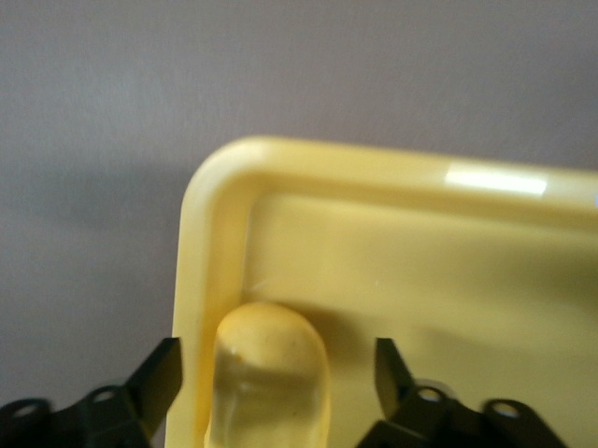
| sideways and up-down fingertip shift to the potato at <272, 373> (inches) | 0.1 left, then 0.0 down |
